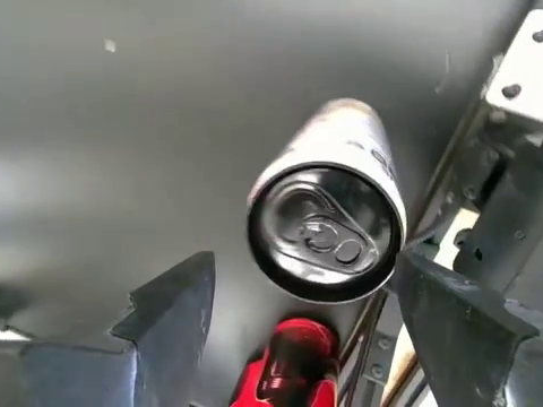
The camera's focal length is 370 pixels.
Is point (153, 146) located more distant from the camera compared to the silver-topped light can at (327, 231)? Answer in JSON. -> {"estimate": true}
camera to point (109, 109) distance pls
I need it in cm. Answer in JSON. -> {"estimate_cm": 30.4}
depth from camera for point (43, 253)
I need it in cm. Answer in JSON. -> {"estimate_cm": 38.8}
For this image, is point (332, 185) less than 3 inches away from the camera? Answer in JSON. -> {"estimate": false}
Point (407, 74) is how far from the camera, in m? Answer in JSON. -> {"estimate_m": 0.243}
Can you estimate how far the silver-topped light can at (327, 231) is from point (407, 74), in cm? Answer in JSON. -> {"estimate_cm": 15.5}
